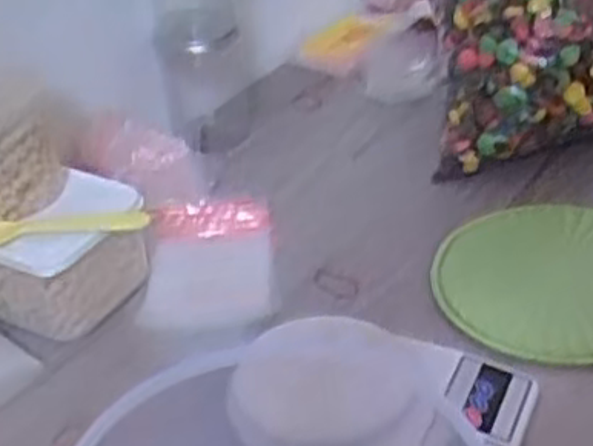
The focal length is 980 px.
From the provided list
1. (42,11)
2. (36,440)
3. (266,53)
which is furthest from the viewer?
(266,53)

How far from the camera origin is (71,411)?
0.79 metres

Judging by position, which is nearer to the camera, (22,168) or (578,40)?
(22,168)

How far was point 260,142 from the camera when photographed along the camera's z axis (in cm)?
108.6

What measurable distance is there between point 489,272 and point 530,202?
6.08 inches

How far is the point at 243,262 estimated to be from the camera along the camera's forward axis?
90.1 centimetres

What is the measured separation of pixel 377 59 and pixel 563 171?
301 mm

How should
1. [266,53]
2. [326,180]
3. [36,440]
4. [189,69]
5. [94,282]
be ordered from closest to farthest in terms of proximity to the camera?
1. [36,440]
2. [94,282]
3. [326,180]
4. [189,69]
5. [266,53]

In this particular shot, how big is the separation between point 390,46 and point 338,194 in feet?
0.99

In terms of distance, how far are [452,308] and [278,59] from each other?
629mm

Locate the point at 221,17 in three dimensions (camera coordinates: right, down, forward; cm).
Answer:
(-8.8, -24.0, 116.3)

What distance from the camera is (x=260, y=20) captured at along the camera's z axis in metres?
1.26

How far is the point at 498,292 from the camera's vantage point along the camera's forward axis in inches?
32.88

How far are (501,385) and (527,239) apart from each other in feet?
0.70

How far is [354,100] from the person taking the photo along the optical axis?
3.759 ft

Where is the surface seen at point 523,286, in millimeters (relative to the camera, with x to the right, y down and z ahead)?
(193, 55, 839)

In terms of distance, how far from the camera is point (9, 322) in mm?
841

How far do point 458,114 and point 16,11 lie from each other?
0.44 metres

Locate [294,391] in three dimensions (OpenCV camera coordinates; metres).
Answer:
(-0.002, 0.122, 0.708)

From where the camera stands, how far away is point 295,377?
0.72m

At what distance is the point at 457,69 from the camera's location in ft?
3.20

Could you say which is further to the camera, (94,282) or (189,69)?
(189,69)
